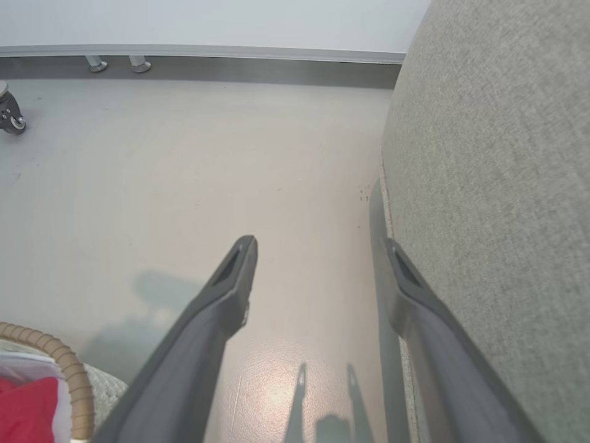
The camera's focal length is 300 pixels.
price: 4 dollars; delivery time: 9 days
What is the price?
4 dollars
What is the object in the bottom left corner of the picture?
It is a woven basket with a light lining and something red inside.
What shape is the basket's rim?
The part of the rim in view is curved, like an arc.
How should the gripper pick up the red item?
Pinch a loose fold of it gently and lift it straight up so it doesn't snag on the rim.
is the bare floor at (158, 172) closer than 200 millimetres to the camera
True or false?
False.
